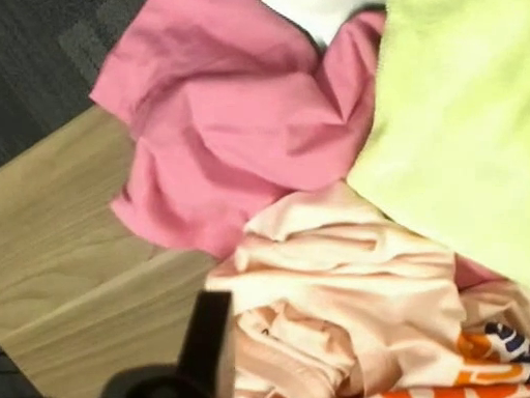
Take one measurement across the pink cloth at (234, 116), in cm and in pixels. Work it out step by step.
Actual size ≈ 16.6 cm
Endpoints: (99, 74), (357, 155)
Size in pixels = √((357 − 99)² + (155 − 74)²) = 270 px
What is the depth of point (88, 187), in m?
0.52
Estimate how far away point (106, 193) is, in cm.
51.4
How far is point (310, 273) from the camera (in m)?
0.46
